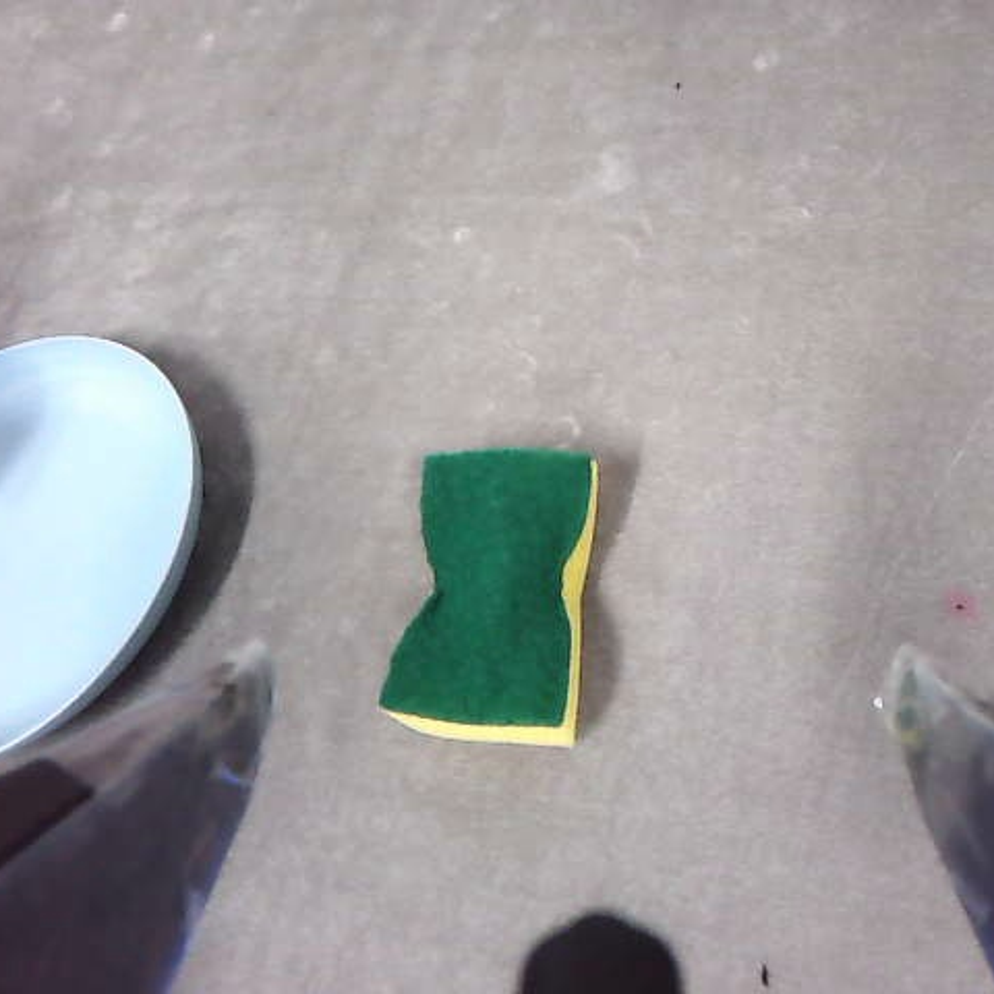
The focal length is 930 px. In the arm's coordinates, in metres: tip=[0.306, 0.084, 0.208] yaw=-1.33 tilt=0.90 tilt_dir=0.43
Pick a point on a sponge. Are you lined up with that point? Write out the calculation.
Sponge: at (483, 663)
Spot straight below the gripper: (719, 861)
Offset right in the image ≈ -0.071 m
Offset up in the image ≈ 0.059 m
Image right, in the arm's axes = (cos(yaw), sin(yaw)) = (cos(-1.33), sin(-1.33)) = (0.238, -0.971)
Image up, in the arm's axes = (-sin(yaw), cos(yaw)) = (0.971, 0.238)
Move = offset right × image right + offset up × image up = -0.071 × (0.238, -0.971) + 0.059 × (0.971, 0.238) = (0.040, 0.083) m
Target = tip + move = (0.306, 0.084) + (0.040, 0.083) = (0.346, 0.167) m
Distance to move = √(0.040² + 0.083²) = 0.092 m
Lined up (within 0.02 m)? 0.092 ≥ 0.02, so no
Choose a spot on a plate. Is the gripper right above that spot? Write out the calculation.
Plate: at (52, 454)
Spot straight below the gripper: (719, 861)
Offset right in the image ≈ -0.293 m
Offset up in the image ≈ 0.181 m
Image right, in the arm's axes = (cos(yaw), sin(yaw)) = (cos(-1.33), sin(-1.33)) = (0.238, -0.971)
Image up, in the arm's axes = (-sin(yaw), cos(yaw)) = (0.971, 0.238)
Move = offset right × image right + offset up × image up = -0.293 × (0.238, -0.971) + 0.181 × (0.971, 0.238) = (0.106, 0.328) m
Target = tip + move = (0.306, 0.084) + (0.106, 0.328) = (0.412, 0.412) m
Distance to move = √(0.106² + 0.328²) = 0.345 m
Lined up (within 0.02 m)? 0.345 ≥ 0.02, so no
